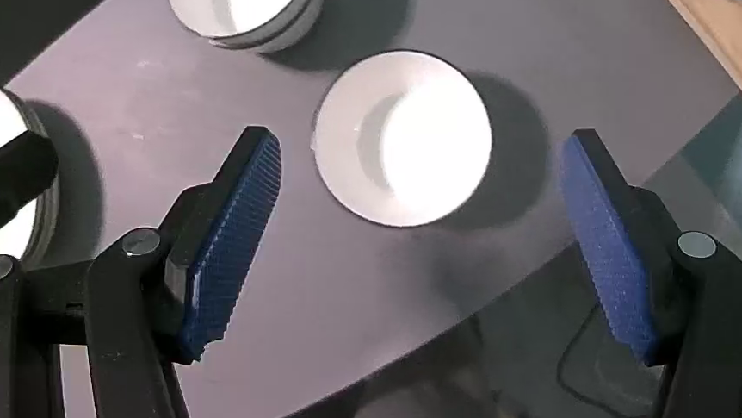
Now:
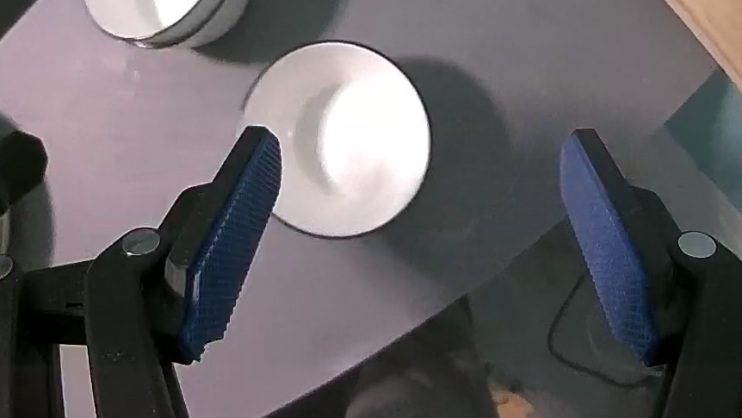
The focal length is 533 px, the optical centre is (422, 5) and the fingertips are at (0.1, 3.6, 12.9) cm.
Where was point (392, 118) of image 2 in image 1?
[456, 121]
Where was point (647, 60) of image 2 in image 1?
[676, 85]
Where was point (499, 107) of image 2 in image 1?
[544, 119]
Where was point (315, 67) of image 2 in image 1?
[385, 74]
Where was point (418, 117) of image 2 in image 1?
[481, 120]
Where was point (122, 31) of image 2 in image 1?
[204, 30]
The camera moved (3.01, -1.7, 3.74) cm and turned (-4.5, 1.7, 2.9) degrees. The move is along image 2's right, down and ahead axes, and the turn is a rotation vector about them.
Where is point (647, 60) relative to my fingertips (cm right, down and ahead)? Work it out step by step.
Same point in image 1: (676, 85)
Lens distortion: significant, but it mostly cancels in the depth
Without the rotation = (676, 85) rotated by (4.5, -1.7, -2.9) degrees = (658, 30)
Disparity in y = 30 - 60 = -30 px
Pixels from centre = 30 - 5 = 25 px
Depth = (focal length * move down - pixels from centre * move ahead) / disparity = (533 * (-1.7) - 25 * 3.74) / (-30) = (-906.1 - 93.5) / (-30) = -999.6 / (-30) = 33.3 cm
Right of the camera ~ 15.1 cm
Down from the camera ~ 3.7 cm
Offset = (right, down, depth) - fingertips = (15.1, 3.7, 33.3) - (0.1, 3.6, 12.9) = (15.0, 0.1, 20.4) cm
Is that point where the fingertips would close? no
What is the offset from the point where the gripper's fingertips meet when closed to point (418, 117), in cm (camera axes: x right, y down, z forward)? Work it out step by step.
Same point in image 1: (481, 120)
Lens distortion: small
Without the rotation = (481, 120) rotated by (4.5, -1.7, -2.9) degrees = (469, 74)
Disparity in x = 469 - 418 = 51 px
Pixels from centre = 469 - 422 = 47 px
Depth = (focal length * move right - pixels from centre * move ahead) / disparity = (533 * 3.01 - 47 * 3.74) / 51 = (1604.33 - 175.78) / 51 = 1428.55 / 51 = 28.0 cm
Right of the camera = (x - centre x) * depth / focal length = (418 - 422) * 28.0 / 533 = -0.2 cm
Down from the camera = (y - centre y) * depth / focal length = (117 - 5) * 28.0 / 533 = 5.9 cm
Offset = (right, down, depth) - fingertips = (-0.2, 5.9, 28.0) - (0.1, 3.6, 12.9) = (-0.3, 2.3, 15.1) cm
Is that point where the fingertips would close? no
